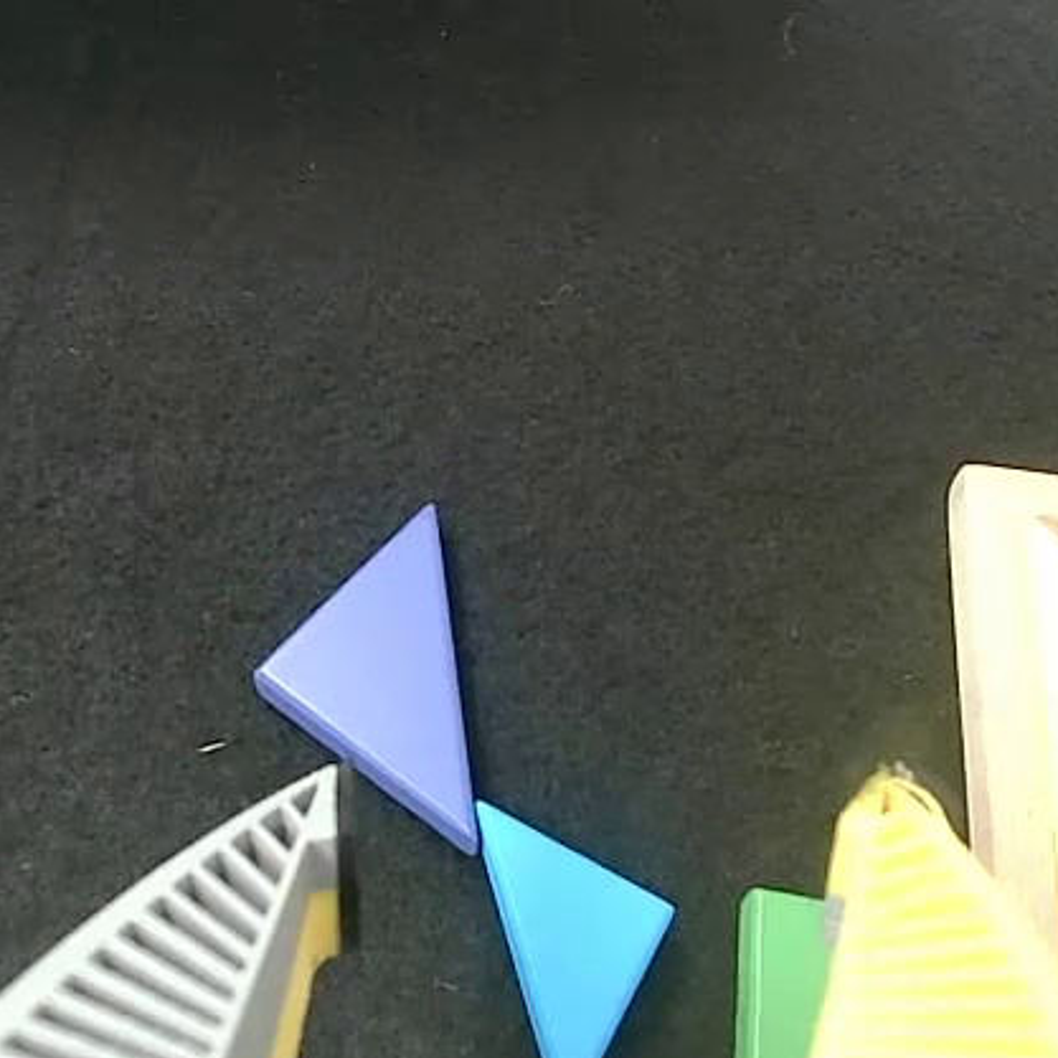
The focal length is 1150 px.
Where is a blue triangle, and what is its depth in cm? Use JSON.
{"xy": [574, 940], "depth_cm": 17.2}
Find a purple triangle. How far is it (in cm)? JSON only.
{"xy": [379, 676], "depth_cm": 19.5}
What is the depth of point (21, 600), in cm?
21.1
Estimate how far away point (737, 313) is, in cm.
24.4
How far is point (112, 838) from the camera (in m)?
0.19
